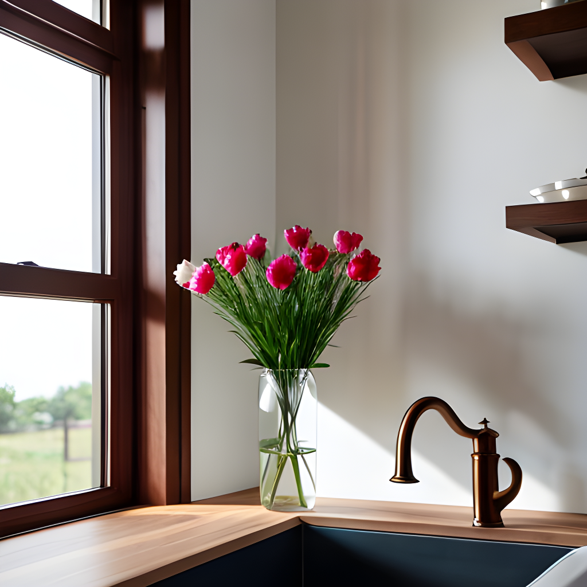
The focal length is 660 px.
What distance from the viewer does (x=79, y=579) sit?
0.85m

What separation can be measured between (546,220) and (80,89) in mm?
901

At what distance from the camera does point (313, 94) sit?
1.58 metres

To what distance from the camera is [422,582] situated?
117cm

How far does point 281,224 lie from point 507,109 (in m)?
0.57

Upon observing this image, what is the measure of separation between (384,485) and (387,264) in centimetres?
48

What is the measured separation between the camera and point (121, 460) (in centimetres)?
132

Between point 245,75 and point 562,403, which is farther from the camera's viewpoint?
point 245,75

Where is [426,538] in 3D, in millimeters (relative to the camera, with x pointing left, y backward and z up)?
(-235, -1175, -435)

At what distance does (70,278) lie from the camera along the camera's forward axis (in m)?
1.21

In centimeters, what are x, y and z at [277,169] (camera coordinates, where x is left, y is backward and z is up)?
(4, -162, 30)

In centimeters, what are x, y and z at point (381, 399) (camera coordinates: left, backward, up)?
(-19, -145, -23)

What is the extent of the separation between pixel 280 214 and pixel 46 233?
23.4 inches

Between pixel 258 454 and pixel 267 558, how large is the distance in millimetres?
391

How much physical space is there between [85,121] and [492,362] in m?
0.95

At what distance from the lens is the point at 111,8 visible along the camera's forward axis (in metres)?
1.35

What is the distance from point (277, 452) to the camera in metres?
1.28

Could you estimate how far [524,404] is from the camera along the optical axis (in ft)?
4.33

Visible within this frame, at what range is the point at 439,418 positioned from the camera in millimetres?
1387

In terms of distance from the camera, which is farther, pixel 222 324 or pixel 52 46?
pixel 222 324

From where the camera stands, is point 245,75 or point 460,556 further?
point 245,75
